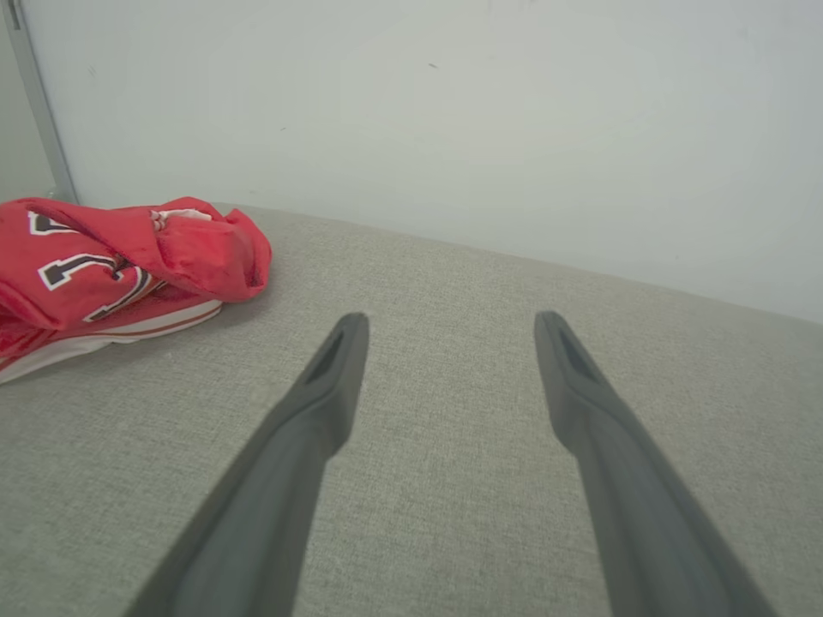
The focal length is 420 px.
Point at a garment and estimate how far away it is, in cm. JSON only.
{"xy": [93, 274], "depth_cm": 21.3}
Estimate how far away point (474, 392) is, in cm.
27.2
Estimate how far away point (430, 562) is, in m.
0.189
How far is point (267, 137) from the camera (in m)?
0.624
